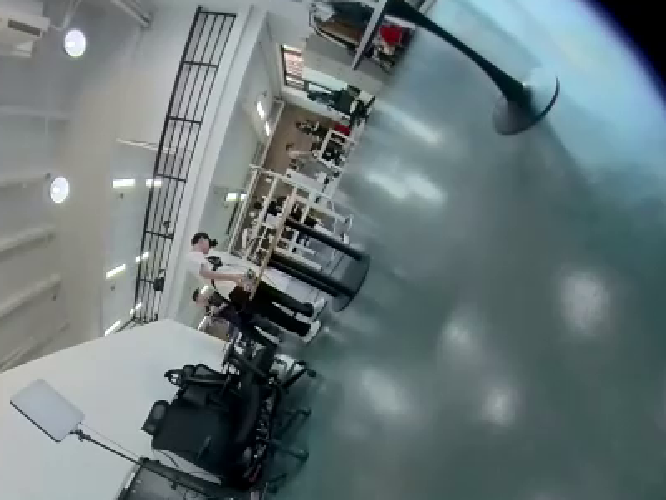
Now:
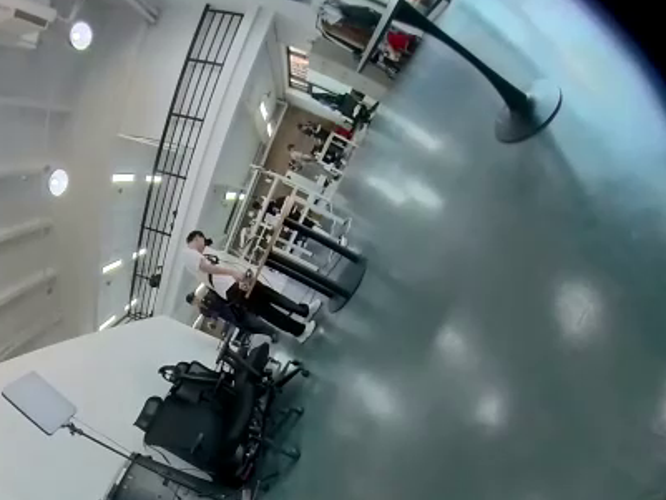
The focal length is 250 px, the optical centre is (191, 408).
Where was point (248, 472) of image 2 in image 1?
[256, 474]
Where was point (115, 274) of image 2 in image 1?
[119, 279]
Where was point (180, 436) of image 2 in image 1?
[187, 439]
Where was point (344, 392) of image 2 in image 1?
[351, 392]
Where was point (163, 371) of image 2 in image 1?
[169, 375]
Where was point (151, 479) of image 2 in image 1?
[160, 483]
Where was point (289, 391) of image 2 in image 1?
[296, 391]
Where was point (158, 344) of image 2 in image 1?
[164, 348]
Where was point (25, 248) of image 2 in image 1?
[29, 256]
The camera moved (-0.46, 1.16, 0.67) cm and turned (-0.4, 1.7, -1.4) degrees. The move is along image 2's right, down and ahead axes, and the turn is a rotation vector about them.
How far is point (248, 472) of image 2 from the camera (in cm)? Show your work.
Match in image 1: (256, 474)
Lens distortion: small
Corrected for the turn = (256, 474) rotated by (0.4, -1.7, 1.4) degrees = (246, 473)
Shift in x = 246 - 248 = -2 px, too small to triangulate
Depth by eye ≈ 227.7 cm
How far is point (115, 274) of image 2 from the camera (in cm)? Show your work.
Match in image 1: (119, 279)
Lens distortion: too large to triangulate
Depth by eye ≈ 775.0 cm
